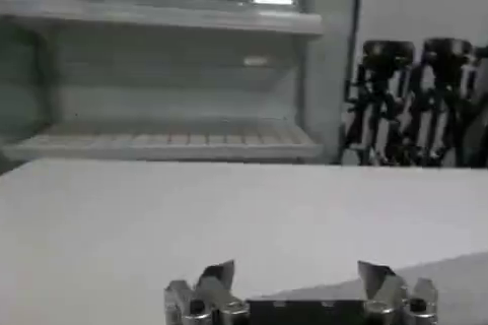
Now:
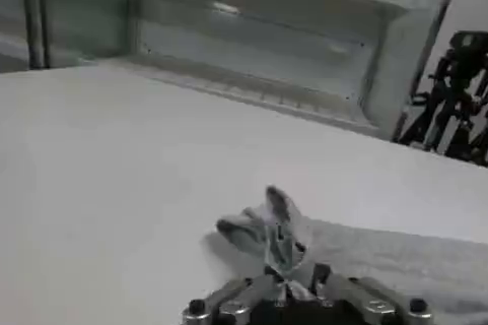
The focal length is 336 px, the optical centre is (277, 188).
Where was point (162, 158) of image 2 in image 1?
[153, 256]
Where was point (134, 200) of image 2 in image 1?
[149, 316]
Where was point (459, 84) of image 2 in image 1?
[378, 87]
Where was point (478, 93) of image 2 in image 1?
[398, 94]
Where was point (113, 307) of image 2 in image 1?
out of view
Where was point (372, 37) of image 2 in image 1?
[293, 58]
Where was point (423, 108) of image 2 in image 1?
[354, 114]
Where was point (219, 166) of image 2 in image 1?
[207, 246]
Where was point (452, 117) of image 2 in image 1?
[382, 119]
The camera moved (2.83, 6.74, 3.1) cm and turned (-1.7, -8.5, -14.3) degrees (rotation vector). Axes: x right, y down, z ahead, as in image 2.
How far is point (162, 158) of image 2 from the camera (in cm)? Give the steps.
In image 1: (153, 256)
Lens distortion: small
With the camera's turn undone = (153, 256) rotated by (1.7, 8.5, 14.3) degrees = (196, 218)
Disparity in y = 218 - 158 = 60 px
Pixels from centre = 218 - 188 = 30 px
Depth = (focal length * move down - pixels from centre * move ahead) / disparity = (336 * 6.74 - 30 * 3.1) / 60 = (2264.64 - 93) / 60 = 2171.64 / 60 = 36.2 cm
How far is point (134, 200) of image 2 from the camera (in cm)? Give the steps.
In image 1: (149, 316)
Lens distortion: small
With the camera's turn undone = (149, 316) rotated by (1.7, 8.5, 14.3) degrees = (179, 271)
Disparity in y = 271 - 200 = 71 px
Pixels from centre = 271 - 188 = 83 px
Depth = (focal length * move down - pixels from centre * move ahead) / disparity = (336 * 6.74 - 83 * 3.1) / 71 = (2264.64 - 257.3) / 71 = 2007.34 / 71 = 28.3 cm
